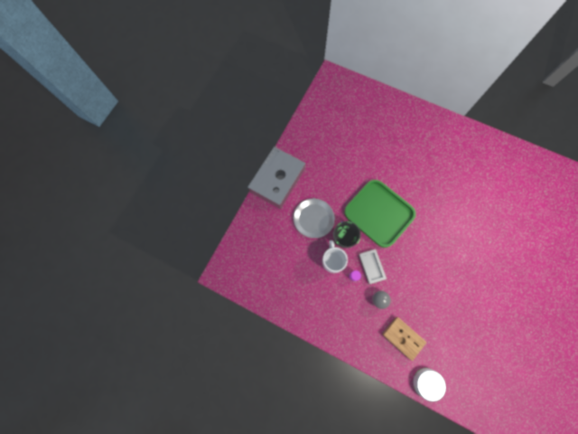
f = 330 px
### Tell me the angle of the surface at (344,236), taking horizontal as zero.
0 degrees.

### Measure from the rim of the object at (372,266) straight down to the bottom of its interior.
1.0 centimetres.

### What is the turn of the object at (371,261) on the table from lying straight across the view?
74 degrees.

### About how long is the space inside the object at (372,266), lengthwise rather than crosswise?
8.4 centimetres.

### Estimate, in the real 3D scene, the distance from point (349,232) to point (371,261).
11.9 centimetres.

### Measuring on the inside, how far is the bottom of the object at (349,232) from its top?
5.8 centimetres.

